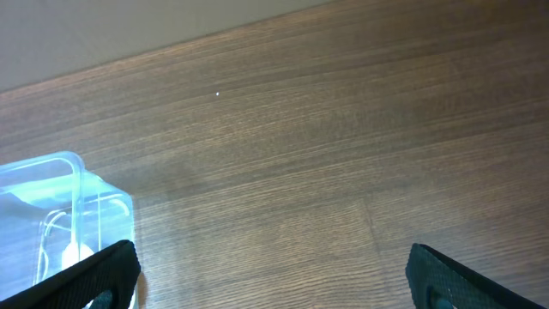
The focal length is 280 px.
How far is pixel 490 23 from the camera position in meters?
0.371

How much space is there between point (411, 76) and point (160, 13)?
33.2 centimetres

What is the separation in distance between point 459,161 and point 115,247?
339 millimetres

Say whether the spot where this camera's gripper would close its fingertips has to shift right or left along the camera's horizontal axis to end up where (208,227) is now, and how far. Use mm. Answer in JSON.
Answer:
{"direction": "left", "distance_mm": 70}

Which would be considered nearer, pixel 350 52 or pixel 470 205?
pixel 470 205

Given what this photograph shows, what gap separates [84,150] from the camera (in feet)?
1.166

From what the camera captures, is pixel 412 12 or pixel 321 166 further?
pixel 412 12

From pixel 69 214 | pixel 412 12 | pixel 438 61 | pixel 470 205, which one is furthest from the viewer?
pixel 412 12

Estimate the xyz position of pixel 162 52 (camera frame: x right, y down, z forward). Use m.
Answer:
(-0.160, -0.147, 0.405)

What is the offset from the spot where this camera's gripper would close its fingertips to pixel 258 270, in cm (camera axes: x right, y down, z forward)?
(-1.3, 8.5, 18.8)

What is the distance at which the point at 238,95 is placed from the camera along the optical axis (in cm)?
36.5

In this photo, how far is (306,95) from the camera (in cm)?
35.5

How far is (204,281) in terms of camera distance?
28.4 cm

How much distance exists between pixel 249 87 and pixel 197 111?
0.074m

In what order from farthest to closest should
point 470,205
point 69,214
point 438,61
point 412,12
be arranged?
point 412,12 → point 438,61 → point 69,214 → point 470,205

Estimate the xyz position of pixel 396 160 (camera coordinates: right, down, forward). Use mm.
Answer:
(141, 8, 313)

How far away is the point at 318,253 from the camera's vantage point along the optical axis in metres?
0.284

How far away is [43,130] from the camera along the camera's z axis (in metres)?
0.373

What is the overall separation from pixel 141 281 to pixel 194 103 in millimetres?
217

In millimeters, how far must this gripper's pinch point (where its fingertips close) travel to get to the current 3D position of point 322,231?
209

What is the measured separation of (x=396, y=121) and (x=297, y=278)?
211 mm

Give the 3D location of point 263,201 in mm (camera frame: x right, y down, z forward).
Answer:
(-9, 53, 310)

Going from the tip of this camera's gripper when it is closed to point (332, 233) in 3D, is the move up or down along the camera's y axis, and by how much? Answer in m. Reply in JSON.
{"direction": "down", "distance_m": 0.048}

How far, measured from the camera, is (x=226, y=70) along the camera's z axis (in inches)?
15.02

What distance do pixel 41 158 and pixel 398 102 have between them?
14.80 inches

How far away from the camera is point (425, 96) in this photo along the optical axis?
339mm

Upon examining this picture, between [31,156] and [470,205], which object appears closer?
[470,205]
